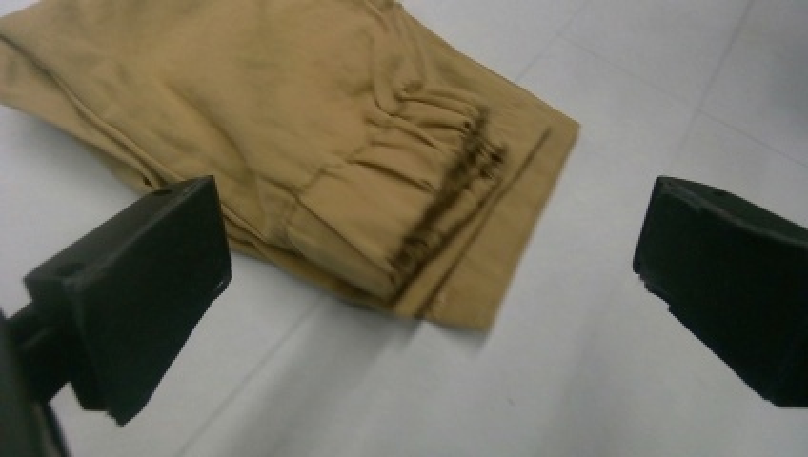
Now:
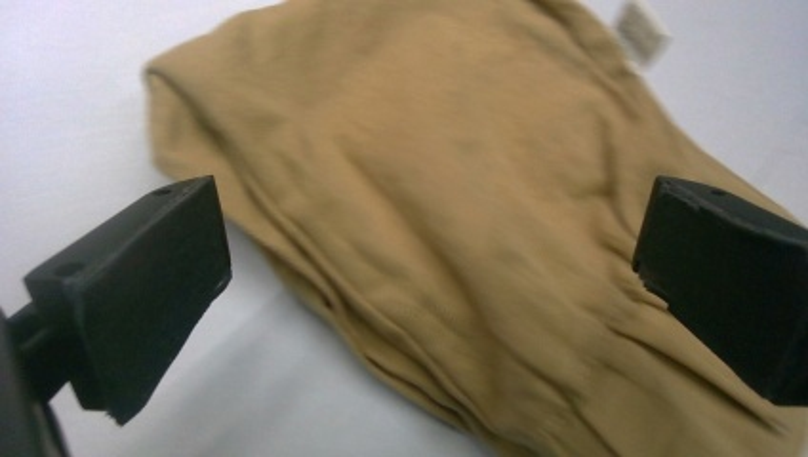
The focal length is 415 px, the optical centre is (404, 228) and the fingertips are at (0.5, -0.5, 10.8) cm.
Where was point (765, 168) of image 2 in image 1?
[526, 69]
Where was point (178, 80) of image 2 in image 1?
[9, 36]
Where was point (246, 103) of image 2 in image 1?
[68, 46]
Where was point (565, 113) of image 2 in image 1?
[344, 37]
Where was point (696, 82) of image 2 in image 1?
[475, 14]
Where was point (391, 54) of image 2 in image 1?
[206, 11]
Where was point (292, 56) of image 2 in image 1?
[119, 16]
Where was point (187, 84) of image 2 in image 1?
[16, 37]
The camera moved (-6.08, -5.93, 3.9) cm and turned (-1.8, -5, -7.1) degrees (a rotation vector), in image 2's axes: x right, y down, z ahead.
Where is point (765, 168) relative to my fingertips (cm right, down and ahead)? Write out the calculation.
In image 1: (526, 69)
Lens distortion: small
Without the rotation = (526, 69) rotated by (1.8, 5, 7.1) degrees = (589, 68)
Disparity in x = 589 - 765 = -176 px
Pixels from centre = 589 - 404 = 185 px
Depth = (focal length * move right - pixels from centre * move ahead) / disparity = (415 * (-6.08) - 185 * 3.9) / (-176) = (-2523.2 - 721.5) / (-176) = -3244.7 / (-176) = 18.4 cm
Right of the camera ~ 16.2 cm
Down from the camera ~ -2.7 cm
Offset = (right, down, depth) - fingertips = (16.2, -2.7, 18.4) - (0.5, -0.5, 10.8) = (15.7, -2.2, 7.6) cm
If I closed now, would that point be between the fingertips? no
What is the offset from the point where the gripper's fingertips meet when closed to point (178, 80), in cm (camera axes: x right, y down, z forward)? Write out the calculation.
In image 1: (9, 36)
Lens distortion: too large to triangulate
Estimated depth ~ 11.7 cm
Right of the camera = (x - centre x) * depth / focal length = (178 - 404) * 11.7 / 415 = -6.4 cm
Down from the camera = (y - centre y) * depth / focal length = (80 - 228) * 11.7 / 415 = -4.2 cm
Offset = (right, down, depth) - fingertips = (-6.4, -4.2, 11.7) - (0.5, -0.5, 10.8) = (-6.9, -3.7, 0.9) cm
If I closed now, would that point be between the fingertips? no
